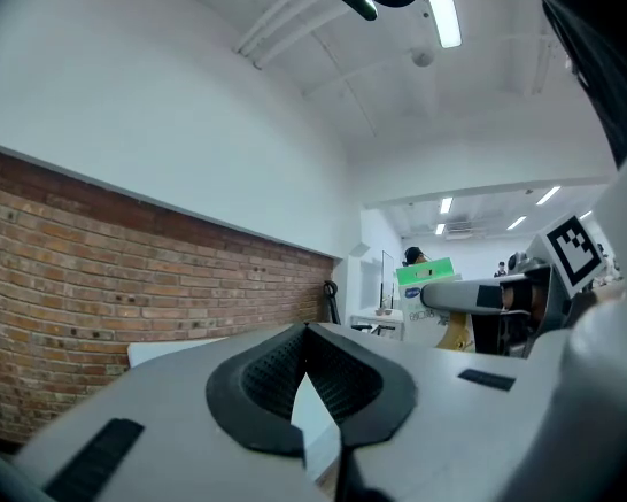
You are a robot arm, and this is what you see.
the point at <360, 315> or the point at <362, 285> nearer to camera
Tell me briefly. the point at <360, 315>
In the actual world, the point at <327, 360> is how far from the point at <360, 315>? Tell me briefly. Somewhere around 2.14 m.
The point at <374, 83> and the point at <449, 145>: which is further from the camera? Tell me briefly. Looks like the point at <449, 145>.
The point at <362, 285> and the point at <300, 116>: distance? Tell me briefly. Close to 2.24 m.
Which is further into the scene, the point at <327, 360> or the point at <413, 241>? Tell me briefly. The point at <413, 241> is further away.
how far apart the point at <449, 145> and the point at <413, 241>
Tell me briefly. Looks like 5.26 m.
camera to the point at <300, 116> distance pls
Tell me briefly. I'd estimate 1.41 m.
